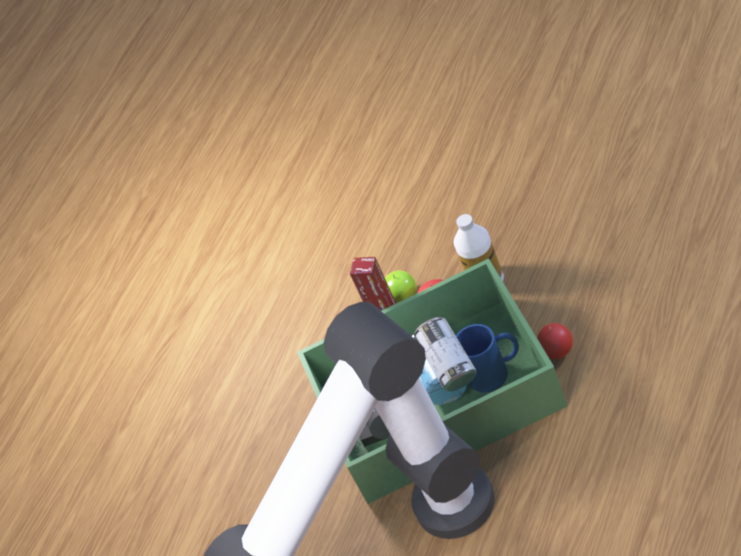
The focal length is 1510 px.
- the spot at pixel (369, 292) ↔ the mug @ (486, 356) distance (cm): 27
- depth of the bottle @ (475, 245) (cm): 286
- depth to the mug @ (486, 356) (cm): 272
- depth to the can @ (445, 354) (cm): 267
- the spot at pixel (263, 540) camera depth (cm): 228
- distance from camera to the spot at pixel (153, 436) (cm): 297
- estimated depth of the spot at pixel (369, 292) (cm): 284
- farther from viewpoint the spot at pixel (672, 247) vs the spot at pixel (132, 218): spot at pixel (132, 218)
